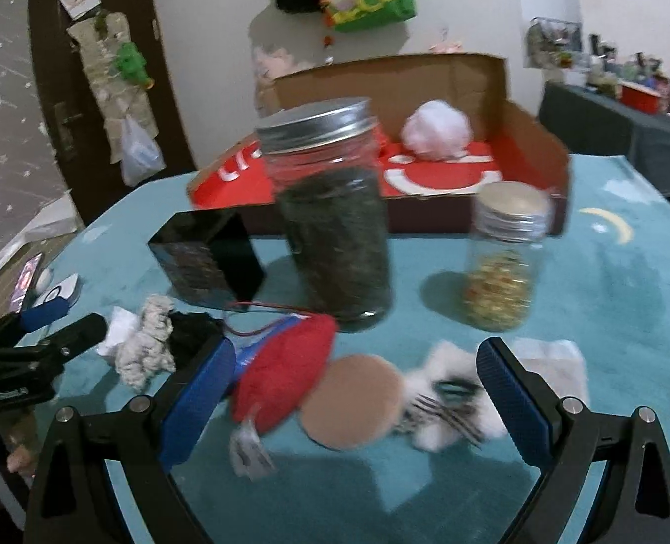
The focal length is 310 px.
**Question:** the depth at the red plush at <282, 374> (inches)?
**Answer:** It's roughly 5.2 inches from the lens.

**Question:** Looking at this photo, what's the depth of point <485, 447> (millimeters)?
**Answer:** About 113 millimeters from the camera.

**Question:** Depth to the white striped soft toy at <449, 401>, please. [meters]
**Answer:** 0.127 meters.

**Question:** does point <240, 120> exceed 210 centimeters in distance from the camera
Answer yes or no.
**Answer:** no

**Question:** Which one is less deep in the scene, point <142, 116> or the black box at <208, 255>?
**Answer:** Closer: the black box at <208, 255>

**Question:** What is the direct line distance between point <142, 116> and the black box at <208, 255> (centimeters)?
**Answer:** Estimated: 148.7 centimeters.

